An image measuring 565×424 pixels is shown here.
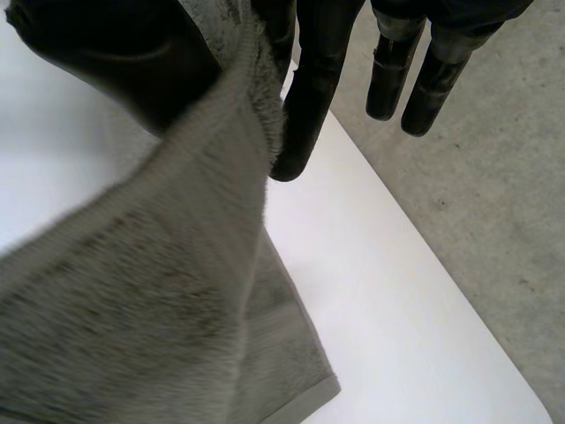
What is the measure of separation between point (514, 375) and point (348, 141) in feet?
1.862

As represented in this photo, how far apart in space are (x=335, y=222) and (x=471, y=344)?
12.93 inches

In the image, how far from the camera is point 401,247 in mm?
660

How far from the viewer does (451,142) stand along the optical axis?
27.34 inches

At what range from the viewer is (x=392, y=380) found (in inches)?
17.14

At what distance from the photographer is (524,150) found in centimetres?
61.8

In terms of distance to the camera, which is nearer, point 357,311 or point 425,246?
point 357,311

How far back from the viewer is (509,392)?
0.588 m

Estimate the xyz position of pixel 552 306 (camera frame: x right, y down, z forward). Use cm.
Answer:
(48.8, 17.3, 61.6)

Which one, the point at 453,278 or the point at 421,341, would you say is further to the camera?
the point at 453,278

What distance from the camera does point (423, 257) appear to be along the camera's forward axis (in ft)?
2.273

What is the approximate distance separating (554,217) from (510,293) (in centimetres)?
16.1

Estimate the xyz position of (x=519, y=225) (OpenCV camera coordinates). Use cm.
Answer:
(44.2, 3.0, 63.5)

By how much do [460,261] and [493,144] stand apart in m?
0.239

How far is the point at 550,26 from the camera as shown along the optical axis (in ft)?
1.895

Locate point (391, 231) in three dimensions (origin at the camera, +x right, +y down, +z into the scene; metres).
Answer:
(0.217, 0.044, 0.672)

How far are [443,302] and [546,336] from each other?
0.638ft

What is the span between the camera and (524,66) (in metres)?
0.604

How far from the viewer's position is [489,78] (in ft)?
2.101

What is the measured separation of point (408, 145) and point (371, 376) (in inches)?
19.88

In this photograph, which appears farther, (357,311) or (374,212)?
(374,212)
